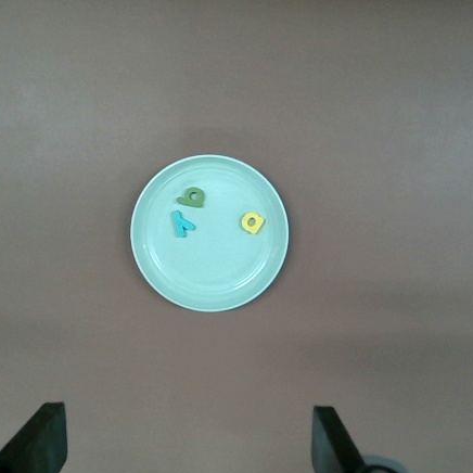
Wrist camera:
fingertip-to-green plate at pixel (208, 271) distance (mm)	397
